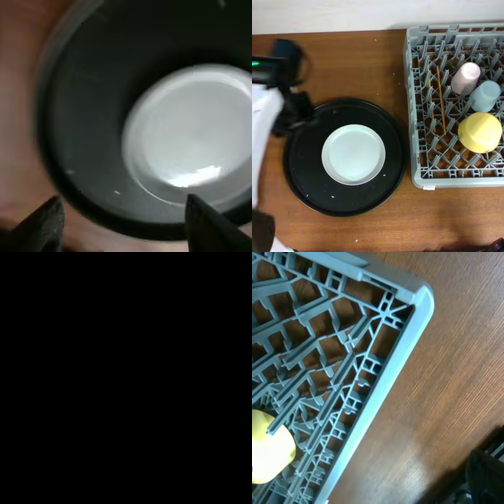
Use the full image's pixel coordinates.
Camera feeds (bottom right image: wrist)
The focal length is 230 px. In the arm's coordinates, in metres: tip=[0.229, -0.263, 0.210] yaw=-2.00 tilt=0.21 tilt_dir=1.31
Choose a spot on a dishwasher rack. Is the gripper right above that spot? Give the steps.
Dishwasher rack: at (402, 357)
Going straight down, the gripper lands at: (394, 331)
Offset right in the image ≈ 0.012 m
Offset up in the image ≈ -0.028 m
Image right, in the arm's axes = (cos(yaw), sin(yaw)) = (cos(-2.00), sin(-2.00)) = (-0.416, -0.909)
Image up, in the arm's axes = (-sin(yaw), cos(yaw)) = (0.909, -0.416)
Move = offset right · image right + offset up · image up = 0.012 · (-0.416, -0.909) + (-0.028) · (0.909, -0.416) = (-0.030, 0.001) m
Target = tip + move = (0.229, -0.263) + (-0.030, 0.001) = (0.199, -0.262) m
Distance to move = √((-0.030)² + 0.001²) = 0.030 m
Lined up (within 0.02 m)? 0.030 ≥ 0.02, so no
